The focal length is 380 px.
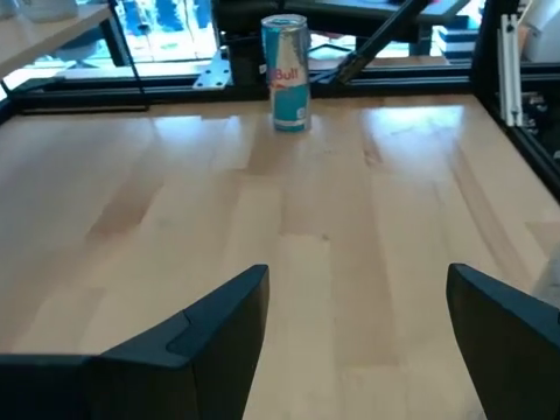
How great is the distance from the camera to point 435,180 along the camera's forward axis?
1.306 feet

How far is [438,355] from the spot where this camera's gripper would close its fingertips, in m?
0.183

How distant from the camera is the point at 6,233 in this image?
39.6 cm

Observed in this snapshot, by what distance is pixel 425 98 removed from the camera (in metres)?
0.556

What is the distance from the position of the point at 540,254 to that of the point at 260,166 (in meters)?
0.301

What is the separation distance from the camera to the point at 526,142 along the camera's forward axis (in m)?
0.435

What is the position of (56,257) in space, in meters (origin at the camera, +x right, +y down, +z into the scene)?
(-0.201, 0.043, 0.362)

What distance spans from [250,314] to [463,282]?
52 mm

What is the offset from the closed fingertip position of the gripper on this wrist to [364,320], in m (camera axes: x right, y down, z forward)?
(0.042, 0.062, 0.168)

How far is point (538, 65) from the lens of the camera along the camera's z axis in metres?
0.558

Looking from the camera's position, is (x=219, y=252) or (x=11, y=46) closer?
(x=219, y=252)

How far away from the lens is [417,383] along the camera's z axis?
235 mm

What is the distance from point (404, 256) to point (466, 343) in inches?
9.53

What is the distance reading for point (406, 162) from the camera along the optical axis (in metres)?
0.429

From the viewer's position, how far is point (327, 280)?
0.309 m

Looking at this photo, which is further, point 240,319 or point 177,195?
point 177,195

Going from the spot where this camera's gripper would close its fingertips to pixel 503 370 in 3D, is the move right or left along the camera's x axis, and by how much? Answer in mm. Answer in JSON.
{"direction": "right", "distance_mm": 24}

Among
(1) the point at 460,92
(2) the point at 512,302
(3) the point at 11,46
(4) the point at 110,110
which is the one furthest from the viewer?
(4) the point at 110,110

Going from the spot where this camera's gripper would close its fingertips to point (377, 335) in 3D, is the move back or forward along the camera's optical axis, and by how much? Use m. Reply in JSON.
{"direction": "forward", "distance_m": 0.158}

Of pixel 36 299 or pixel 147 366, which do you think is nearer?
pixel 147 366

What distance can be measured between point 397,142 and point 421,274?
0.215 m

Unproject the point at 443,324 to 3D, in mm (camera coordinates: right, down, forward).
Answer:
(120, 85, 265)

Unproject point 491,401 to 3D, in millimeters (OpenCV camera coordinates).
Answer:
(46, 42, 77)

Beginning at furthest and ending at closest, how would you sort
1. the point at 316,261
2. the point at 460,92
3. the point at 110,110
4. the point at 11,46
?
1. the point at 110,110
2. the point at 460,92
3. the point at 11,46
4. the point at 316,261

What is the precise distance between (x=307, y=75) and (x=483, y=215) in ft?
0.863

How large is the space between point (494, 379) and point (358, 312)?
0.211 meters

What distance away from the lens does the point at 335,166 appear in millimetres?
437
